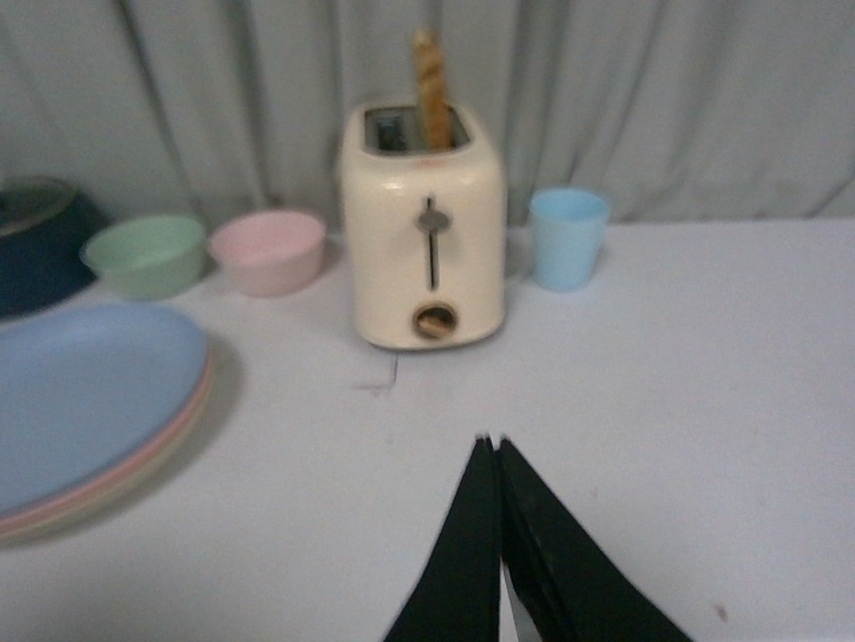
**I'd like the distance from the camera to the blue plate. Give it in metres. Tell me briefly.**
That's 0.445 metres.

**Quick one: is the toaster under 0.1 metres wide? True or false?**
false

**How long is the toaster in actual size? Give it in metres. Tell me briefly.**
Roughly 0.181 metres at its longest.

